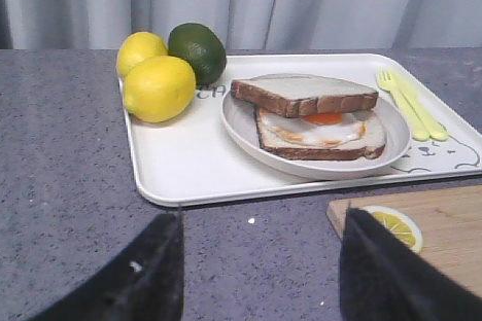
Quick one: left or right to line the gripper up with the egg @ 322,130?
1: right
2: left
1
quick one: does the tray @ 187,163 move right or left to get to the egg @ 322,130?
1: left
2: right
2
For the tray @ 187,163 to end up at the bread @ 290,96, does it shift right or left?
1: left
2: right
2
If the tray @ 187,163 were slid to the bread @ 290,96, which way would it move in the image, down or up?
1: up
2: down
1
